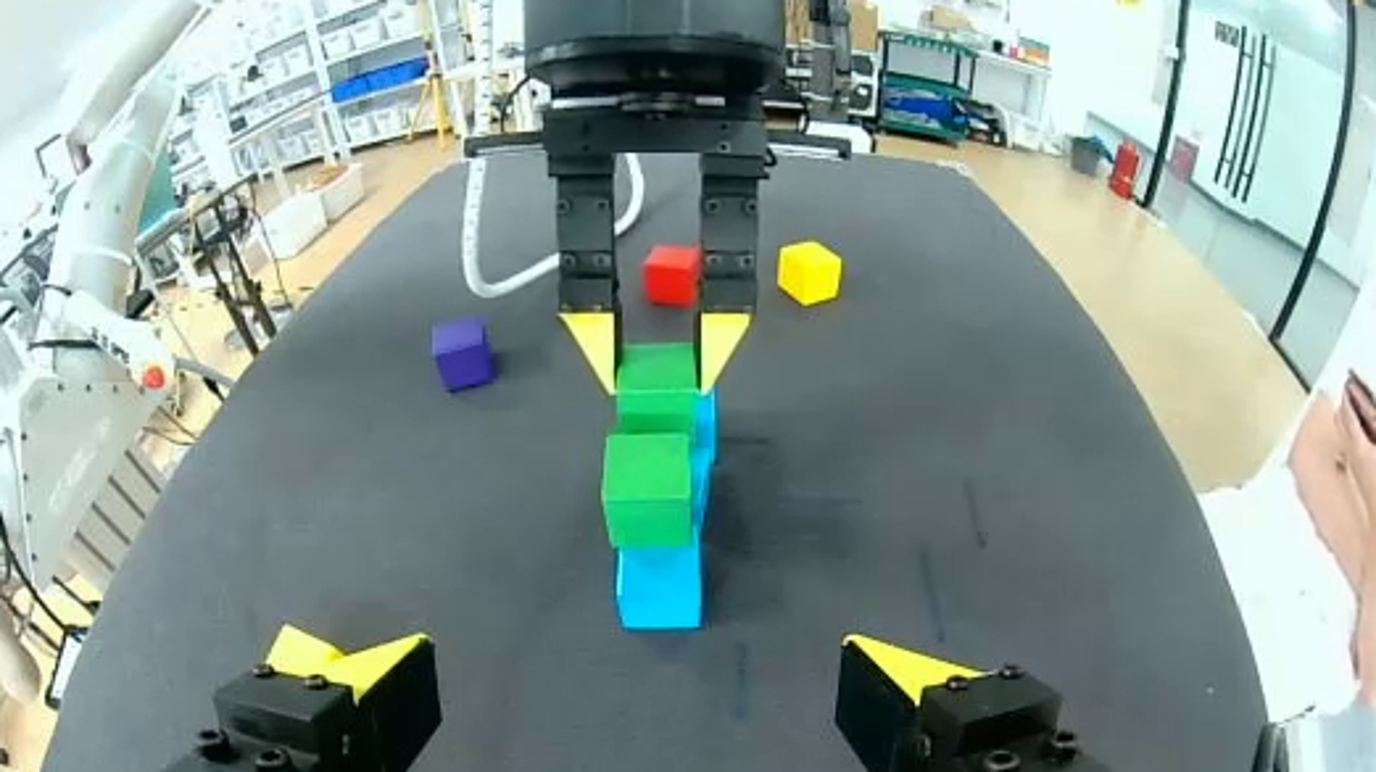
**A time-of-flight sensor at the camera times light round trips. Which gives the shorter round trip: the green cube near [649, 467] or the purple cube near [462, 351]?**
The green cube

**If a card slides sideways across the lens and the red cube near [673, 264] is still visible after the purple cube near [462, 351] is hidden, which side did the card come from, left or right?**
Left

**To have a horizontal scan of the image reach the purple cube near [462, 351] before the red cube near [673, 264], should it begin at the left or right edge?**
Left

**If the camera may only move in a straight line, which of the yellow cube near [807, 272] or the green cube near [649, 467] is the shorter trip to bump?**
The green cube

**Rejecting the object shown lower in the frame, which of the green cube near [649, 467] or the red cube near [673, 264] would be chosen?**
The red cube

